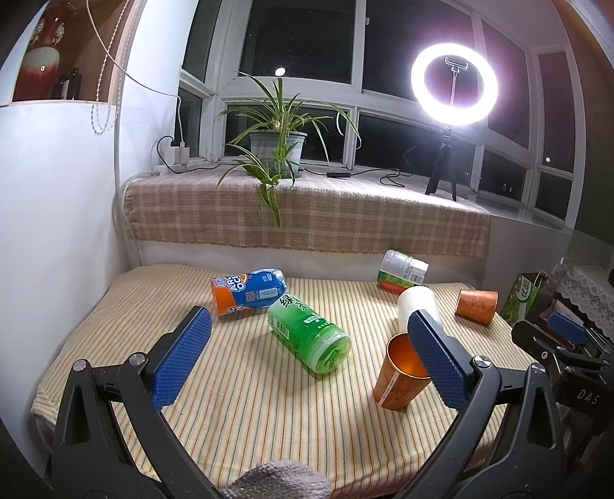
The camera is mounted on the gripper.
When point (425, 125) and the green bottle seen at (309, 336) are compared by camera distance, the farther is point (425, 125).
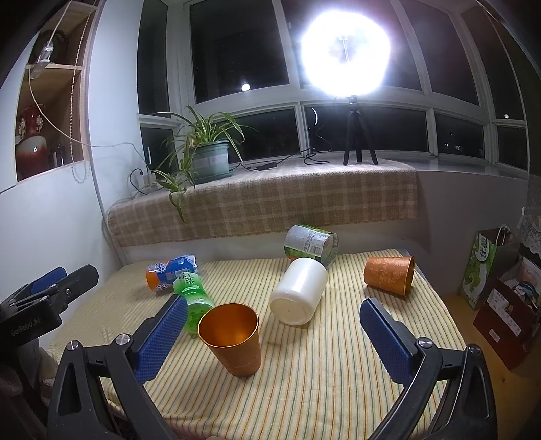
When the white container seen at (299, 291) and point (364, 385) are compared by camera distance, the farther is the white container seen at (299, 291).
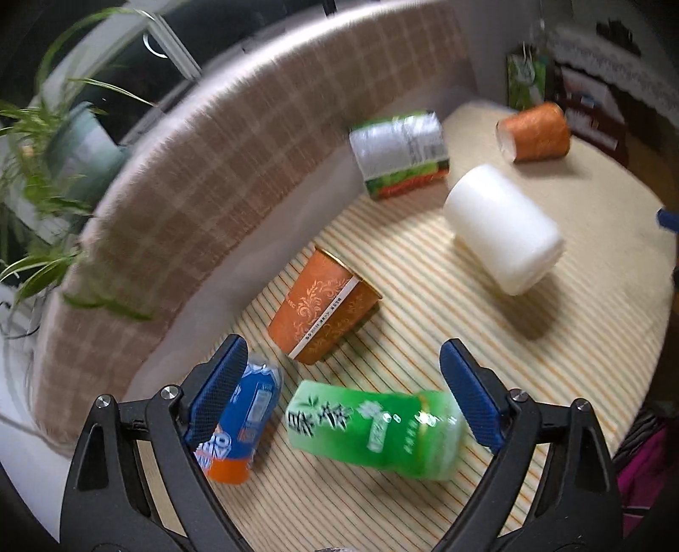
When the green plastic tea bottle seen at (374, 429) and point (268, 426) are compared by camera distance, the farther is point (268, 426).
